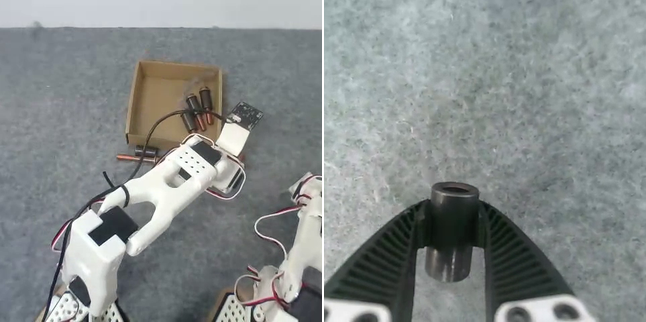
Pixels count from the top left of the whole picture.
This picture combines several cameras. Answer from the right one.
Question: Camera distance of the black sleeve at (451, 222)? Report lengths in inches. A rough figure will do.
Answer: 5 inches

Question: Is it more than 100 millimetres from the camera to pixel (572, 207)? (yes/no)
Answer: yes

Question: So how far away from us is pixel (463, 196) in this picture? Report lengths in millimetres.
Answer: 114 millimetres

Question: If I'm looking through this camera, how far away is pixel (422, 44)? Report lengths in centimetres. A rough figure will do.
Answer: 15 centimetres

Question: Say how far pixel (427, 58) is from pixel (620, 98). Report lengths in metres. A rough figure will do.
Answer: 0.09 metres

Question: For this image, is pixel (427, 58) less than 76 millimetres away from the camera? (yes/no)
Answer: no

